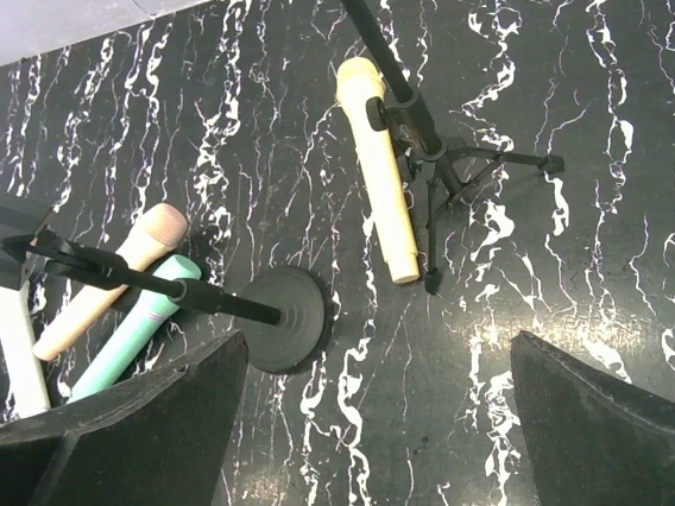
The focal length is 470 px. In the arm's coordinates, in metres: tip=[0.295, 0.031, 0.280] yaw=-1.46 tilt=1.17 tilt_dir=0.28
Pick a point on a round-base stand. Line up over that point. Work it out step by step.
Round-base stand: pixel (283, 347)
Going straight down, the gripper lands at: (495, 383)
Offset right in the image ~ -0.196 m
Offset up in the image ~ 0.037 m
Image right, in the arm's axes = (cos(yaw), sin(yaw)) = (cos(-1.46), sin(-1.46)) = (0.111, -0.994)
Image up, in the arm's axes = (-sin(yaw), cos(yaw)) = (0.994, 0.111)
Move = offset right * image right + offset up * image up = -0.196 * (0.111, -0.994) + 0.037 * (0.994, 0.111) = (0.015, 0.199) m
New position = tip + move = (0.295, 0.031) + (0.015, 0.199) = (0.310, 0.230) m
Length of the move = sqrt(0.015**2 + 0.199**2) = 0.200 m
Lined up already (within 0.02 m)? 0.200 >= 0.02, so no
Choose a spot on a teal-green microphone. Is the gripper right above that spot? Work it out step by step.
Teal-green microphone: pixel (155, 308)
Going straight down, the gripper lands at: (495, 383)
Offset right in the image ~ -0.348 m
Offset up in the image ~ 0.084 m
Image right, in the arm's axes = (cos(yaw), sin(yaw)) = (cos(-1.46), sin(-1.46)) = (0.111, -0.994)
Image up, in the arm's axes = (-sin(yaw), cos(yaw)) = (0.994, 0.111)
Move = offset right * image right + offset up * image up = -0.348 * (0.111, -0.994) + 0.084 * (0.994, 0.111) = (0.045, 0.355) m
New position = tip + move = (0.295, 0.031) + (0.045, 0.355) = (0.340, 0.386) m
Length of the move = sqrt(0.045**2 + 0.355**2) = 0.358 m
Lined up (within 0.02 m)? 0.358 >= 0.02, so no
